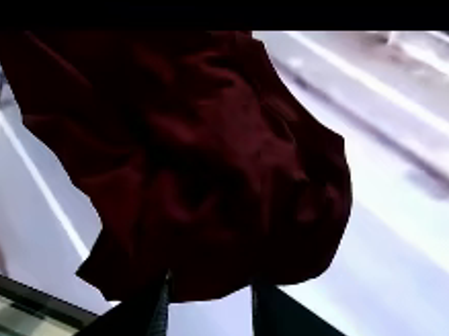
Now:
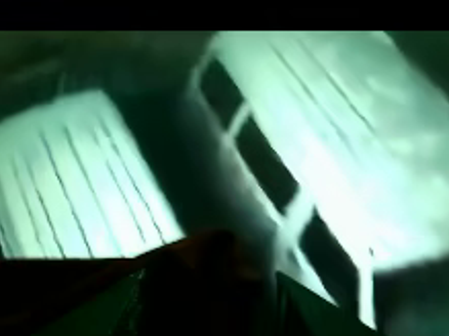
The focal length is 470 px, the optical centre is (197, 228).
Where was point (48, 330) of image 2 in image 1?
on the gripper
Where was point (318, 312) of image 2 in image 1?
on the gripper
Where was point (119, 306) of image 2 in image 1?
on the gripper
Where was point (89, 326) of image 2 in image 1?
on the gripper
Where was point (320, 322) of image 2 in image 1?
on the gripper
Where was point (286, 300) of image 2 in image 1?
on the gripper
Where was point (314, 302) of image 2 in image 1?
on the gripper
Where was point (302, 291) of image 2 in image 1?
on the gripper
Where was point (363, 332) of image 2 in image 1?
on the gripper
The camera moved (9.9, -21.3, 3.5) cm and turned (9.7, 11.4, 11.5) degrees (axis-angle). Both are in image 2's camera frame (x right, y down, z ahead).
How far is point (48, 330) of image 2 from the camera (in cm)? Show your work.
Match in image 1: it moves with the camera, so can't triangulate
Depth ≈ 11.8 cm
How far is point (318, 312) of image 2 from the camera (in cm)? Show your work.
Match in image 1: it moves with the camera, so can't triangulate
Depth ≈ 13.1 cm
